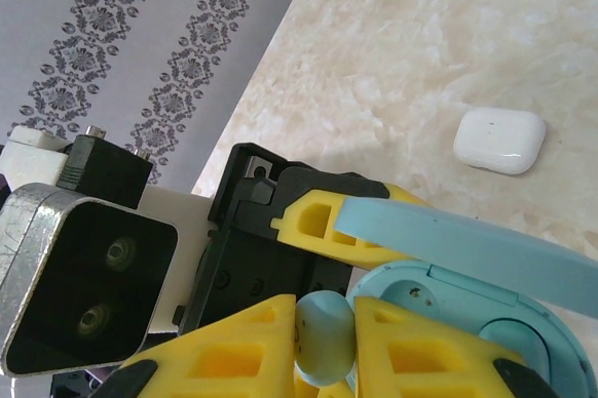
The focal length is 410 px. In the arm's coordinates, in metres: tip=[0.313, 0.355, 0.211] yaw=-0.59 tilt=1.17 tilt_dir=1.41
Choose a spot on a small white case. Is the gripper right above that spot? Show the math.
Small white case: at (497, 140)
Where the gripper would land: (325, 317)
Offset right in the image ≈ -0.003 m
Offset up in the image ≈ 0.138 m
Image right, in the arm's axes = (cos(yaw), sin(yaw)) = (cos(-0.59), sin(-0.59)) = (0.831, -0.556)
Image up, in the arm's axes = (-sin(yaw), cos(yaw)) = (0.556, 0.831)
Move = offset right · image right + offset up · image up = -0.003 · (0.831, -0.556) + 0.138 · (0.556, 0.831) = (0.074, 0.116) m
New position = tip + move = (0.313, 0.355) + (0.074, 0.116) = (0.387, 0.471) m
Length of the move = √(0.074² + 0.116²) = 0.138 m
Lined up (within 0.02 m)? 0.138 ≥ 0.02, so no
